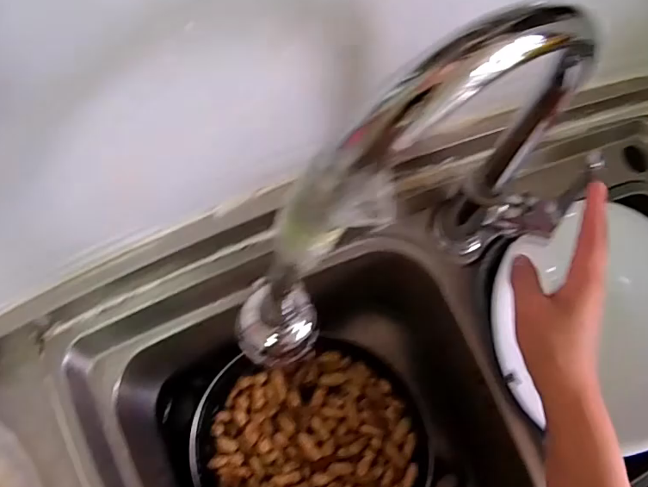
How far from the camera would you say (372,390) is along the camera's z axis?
1.973 feet

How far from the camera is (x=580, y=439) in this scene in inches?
11.84

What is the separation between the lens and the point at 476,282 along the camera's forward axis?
1.665ft

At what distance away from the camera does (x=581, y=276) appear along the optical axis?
1.101ft

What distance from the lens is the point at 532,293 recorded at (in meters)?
0.338

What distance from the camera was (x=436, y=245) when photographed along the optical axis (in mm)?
522
